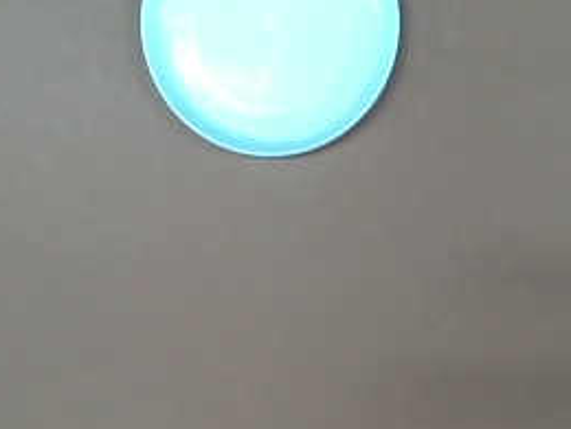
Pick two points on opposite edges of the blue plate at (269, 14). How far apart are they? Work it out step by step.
Physical span ≈ 18.5 cm
Edges: (141, 22), (398, 22)
Span in the image = 398 − 141 = 257 px
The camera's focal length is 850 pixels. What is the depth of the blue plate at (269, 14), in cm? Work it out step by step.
Distance = focal length × physical span ÷ span in the image = 850 × 18.5 ÷ 257 = 61.2 cm
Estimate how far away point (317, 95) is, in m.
0.624
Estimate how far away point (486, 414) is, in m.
0.667
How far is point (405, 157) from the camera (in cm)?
63.6
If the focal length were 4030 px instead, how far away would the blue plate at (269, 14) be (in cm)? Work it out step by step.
Distance = focal length × physical span ÷ span in the image = 4030 × 18.5 ÷ 257 = 290.1 cm
